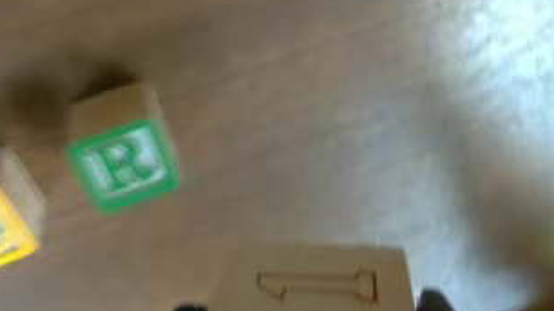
what depth is the cube at <124, 161> at
Tell me briefly.

I'd estimate 0.195 meters.

Would a 0.068 meters slot accommodate the cube at <124, 161> widthwise? Reply YES or NO.

YES

